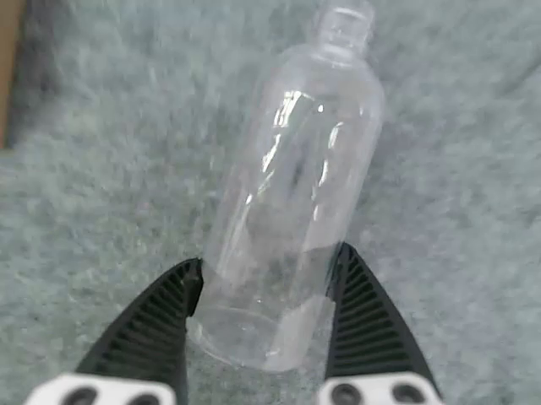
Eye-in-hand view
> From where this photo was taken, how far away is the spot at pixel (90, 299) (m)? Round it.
about 0.19 metres
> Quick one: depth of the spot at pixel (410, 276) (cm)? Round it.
about 23 centimetres
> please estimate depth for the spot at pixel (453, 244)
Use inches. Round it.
about 9 inches
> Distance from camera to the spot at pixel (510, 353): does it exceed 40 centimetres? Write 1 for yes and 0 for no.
0
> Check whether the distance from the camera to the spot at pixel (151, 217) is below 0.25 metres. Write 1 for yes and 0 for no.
1
